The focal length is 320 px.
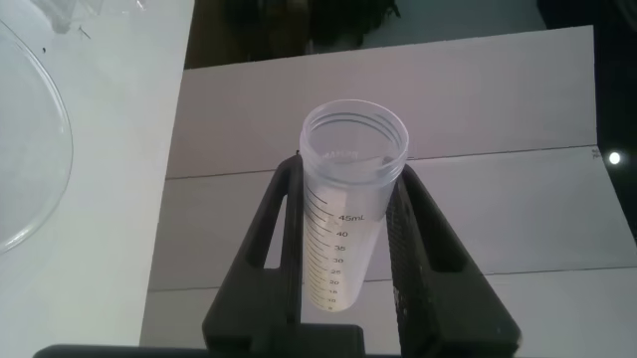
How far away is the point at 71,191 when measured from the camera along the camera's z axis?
9.53 inches

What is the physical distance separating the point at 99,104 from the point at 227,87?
37.72 inches

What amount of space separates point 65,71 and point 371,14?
369.9 cm

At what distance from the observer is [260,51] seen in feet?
10.666

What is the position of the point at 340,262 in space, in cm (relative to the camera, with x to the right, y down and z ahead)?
(1.0, 3.1, 12.8)

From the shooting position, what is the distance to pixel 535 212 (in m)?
1.037

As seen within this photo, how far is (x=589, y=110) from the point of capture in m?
1.102

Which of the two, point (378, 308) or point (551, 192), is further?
point (551, 192)

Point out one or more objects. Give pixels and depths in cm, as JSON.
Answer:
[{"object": "graduated tube", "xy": [348, 219], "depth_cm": 11.0}]

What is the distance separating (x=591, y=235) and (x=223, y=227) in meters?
1.185

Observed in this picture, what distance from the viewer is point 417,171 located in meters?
1.116

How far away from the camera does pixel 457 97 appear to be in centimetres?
113.7

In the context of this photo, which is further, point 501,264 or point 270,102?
point 270,102

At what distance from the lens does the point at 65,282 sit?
0.756 feet

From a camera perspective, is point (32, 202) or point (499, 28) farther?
point (499, 28)

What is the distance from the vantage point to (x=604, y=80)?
276.7 cm

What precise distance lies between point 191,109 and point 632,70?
10.879 ft

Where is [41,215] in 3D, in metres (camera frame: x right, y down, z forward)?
(-0.187, 0.022, 0.217)
